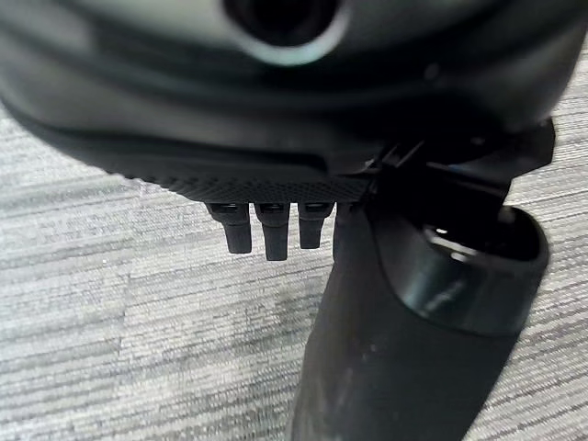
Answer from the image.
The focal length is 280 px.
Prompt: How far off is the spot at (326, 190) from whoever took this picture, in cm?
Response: 7.8 cm

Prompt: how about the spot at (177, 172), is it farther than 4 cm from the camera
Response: yes

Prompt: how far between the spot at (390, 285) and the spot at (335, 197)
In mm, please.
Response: 38 mm

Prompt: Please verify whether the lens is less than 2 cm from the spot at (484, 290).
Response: no

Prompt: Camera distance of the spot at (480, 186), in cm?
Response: 6.3 cm

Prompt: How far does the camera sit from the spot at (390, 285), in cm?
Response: 5.5 cm

